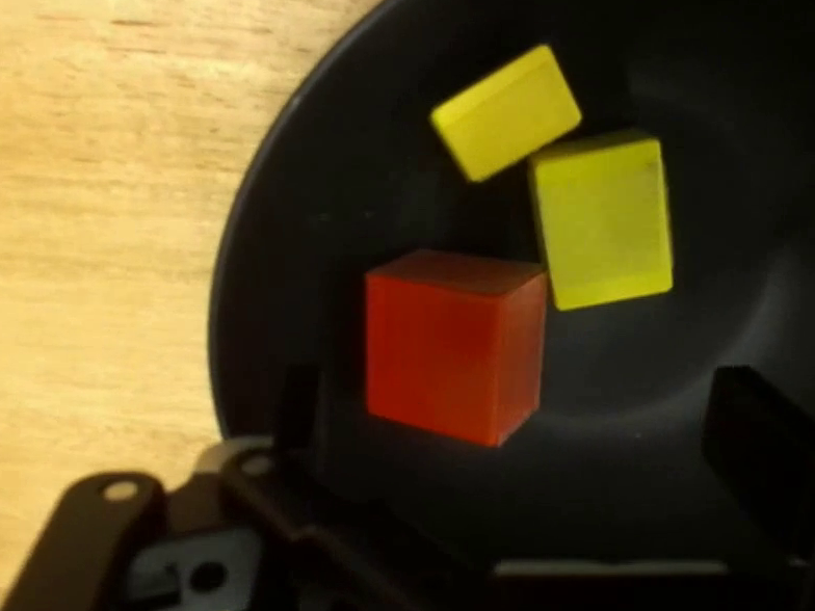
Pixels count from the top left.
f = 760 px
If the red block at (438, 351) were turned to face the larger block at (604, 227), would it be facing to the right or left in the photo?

right

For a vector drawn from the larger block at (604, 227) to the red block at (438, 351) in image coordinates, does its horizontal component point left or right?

left

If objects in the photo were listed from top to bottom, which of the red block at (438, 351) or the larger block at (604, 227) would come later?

the red block

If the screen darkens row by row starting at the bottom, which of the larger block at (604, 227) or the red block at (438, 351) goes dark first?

the red block

